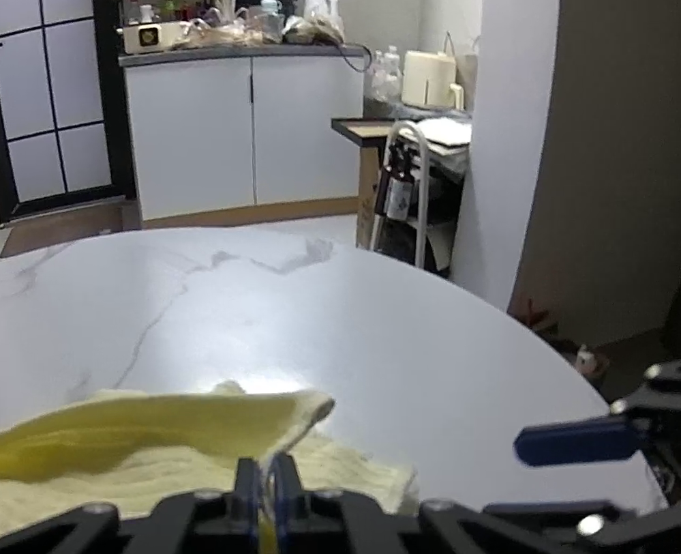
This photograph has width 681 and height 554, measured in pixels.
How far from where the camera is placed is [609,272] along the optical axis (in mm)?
1309

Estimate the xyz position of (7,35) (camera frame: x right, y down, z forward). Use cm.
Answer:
(-147.4, -121.4, 178.1)

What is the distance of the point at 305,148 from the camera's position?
6.940 feet

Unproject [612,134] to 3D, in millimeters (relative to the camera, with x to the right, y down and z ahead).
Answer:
(673, -366, 1069)

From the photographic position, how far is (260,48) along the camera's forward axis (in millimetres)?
1811

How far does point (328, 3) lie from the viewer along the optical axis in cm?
200.4

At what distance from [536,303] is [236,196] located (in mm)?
1344

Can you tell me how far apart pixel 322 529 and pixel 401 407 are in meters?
0.170

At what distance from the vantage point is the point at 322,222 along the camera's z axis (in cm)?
226.6

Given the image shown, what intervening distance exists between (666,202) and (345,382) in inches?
57.20

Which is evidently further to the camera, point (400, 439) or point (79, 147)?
point (79, 147)

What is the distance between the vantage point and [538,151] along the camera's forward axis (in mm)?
1020

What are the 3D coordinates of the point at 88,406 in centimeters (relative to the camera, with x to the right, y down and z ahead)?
(-9.6, 4.8, 17.0)

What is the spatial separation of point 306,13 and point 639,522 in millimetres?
2264

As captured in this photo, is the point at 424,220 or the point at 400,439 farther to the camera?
the point at 424,220

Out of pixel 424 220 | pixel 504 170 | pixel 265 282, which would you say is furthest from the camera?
pixel 424 220

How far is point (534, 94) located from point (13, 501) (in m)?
1.128

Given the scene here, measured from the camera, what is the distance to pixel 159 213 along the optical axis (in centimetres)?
199.7

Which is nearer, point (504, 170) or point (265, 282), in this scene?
point (265, 282)

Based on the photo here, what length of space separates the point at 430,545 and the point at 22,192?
2.691 m

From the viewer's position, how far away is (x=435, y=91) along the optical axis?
2.052 m

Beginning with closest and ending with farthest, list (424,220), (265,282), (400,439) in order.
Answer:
1. (400,439)
2. (265,282)
3. (424,220)

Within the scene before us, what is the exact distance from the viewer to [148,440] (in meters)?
0.172
